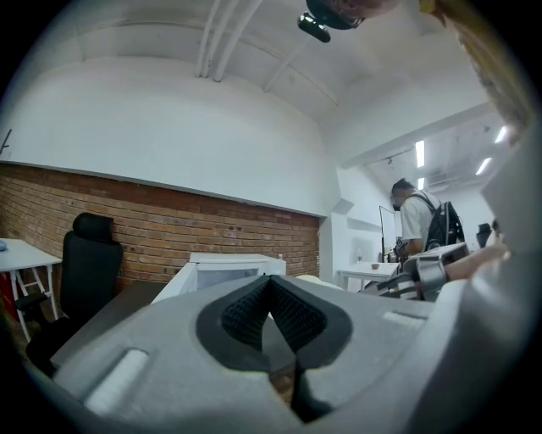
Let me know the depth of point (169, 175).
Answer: roughly 72.4 cm
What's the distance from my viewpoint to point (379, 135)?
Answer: roughly 110.2 cm
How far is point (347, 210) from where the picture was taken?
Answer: roughly 164.2 cm
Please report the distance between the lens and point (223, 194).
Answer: roughly 91.5 cm
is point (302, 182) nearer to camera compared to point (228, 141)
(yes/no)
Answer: no
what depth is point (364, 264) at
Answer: roughly 150.4 cm
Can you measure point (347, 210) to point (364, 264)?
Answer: roughly 81.6 cm
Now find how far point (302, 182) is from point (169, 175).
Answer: roughly 125.4 cm
